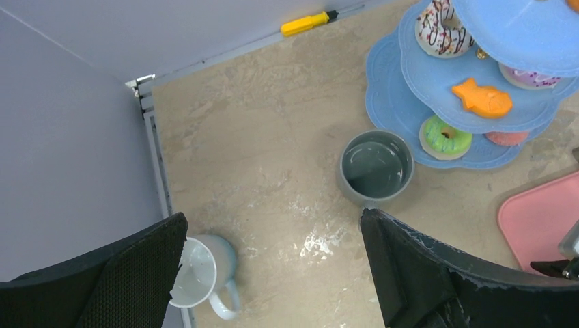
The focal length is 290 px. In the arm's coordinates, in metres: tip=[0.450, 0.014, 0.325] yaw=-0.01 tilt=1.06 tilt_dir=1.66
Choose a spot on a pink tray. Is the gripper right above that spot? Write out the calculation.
Pink tray: pixel (537, 219)
Spot straight below the gripper: (323, 226)
Gap right in the picture ~ 0.293 m
Gap up in the picture ~ 0.010 m
Picture right, in the arm's axes = (cos(yaw), sin(yaw)) = (cos(-0.01), sin(-0.01)) = (1.000, -0.010)
Picture up, in the arm's axes = (-sin(yaw), cos(yaw)) = (0.010, 1.000)
Move = gap right * picture right + gap up * picture up = 0.293 * (1.000, -0.010) + 0.010 * (0.010, 1.000) = (0.293, 0.007) m
New position = tip + move = (0.450, 0.014) + (0.293, 0.007) = (0.743, 0.021) m
Distance to move = sqrt(0.293**2 + 0.007**2) = 0.293 m
Lined up (within 0.02 m)? 0.293 >= 0.02, so no
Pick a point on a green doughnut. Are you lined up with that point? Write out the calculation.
Green doughnut: pixel (445, 141)
Spot straight below the gripper: (323, 226)
Gap right in the picture ~ 0.170 m
Gap up in the picture ~ 0.111 m
Picture right, in the arm's axes = (cos(yaw), sin(yaw)) = (cos(-0.01), sin(-0.01)) = (1.000, -0.010)
Picture up, in the arm's axes = (-sin(yaw), cos(yaw)) = (0.010, 1.000)
Move = gap right * picture right + gap up * picture up = 0.170 * (1.000, -0.010) + 0.111 * (0.010, 1.000) = (0.171, 0.109) m
New position = tip + move = (0.450, 0.014) + (0.171, 0.109) = (0.621, 0.123) m
Distance to move = sqrt(0.171**2 + 0.109**2) = 0.203 m
Lined up (within 0.02 m)? 0.203 >= 0.02, so no
